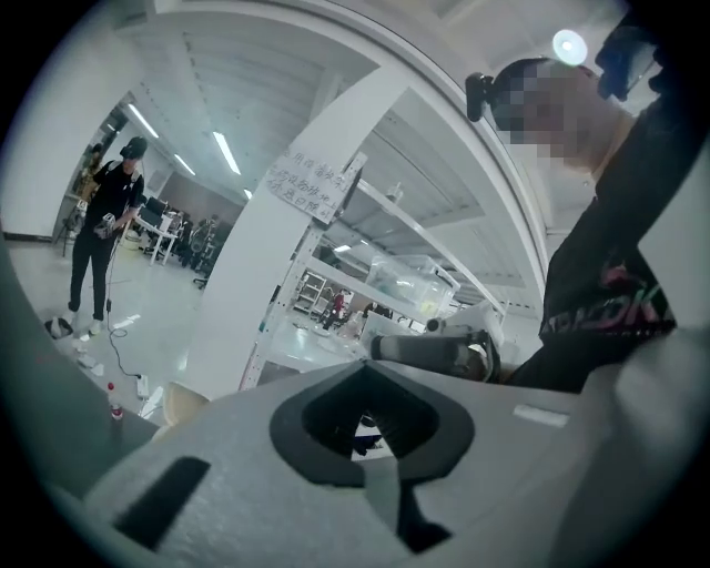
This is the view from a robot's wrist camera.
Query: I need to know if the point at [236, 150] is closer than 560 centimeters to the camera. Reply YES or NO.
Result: YES
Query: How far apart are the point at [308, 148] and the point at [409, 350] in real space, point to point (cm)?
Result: Roughly 71.7 centimeters
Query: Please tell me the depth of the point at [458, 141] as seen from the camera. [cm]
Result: Roughly 85.4 centimeters
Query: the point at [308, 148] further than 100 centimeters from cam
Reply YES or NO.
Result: NO
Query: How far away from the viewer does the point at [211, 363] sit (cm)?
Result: Roughly 45.0 centimeters
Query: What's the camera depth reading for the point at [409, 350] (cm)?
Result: Roughly 14.4 centimeters
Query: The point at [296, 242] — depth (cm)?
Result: Roughly 54.7 centimeters
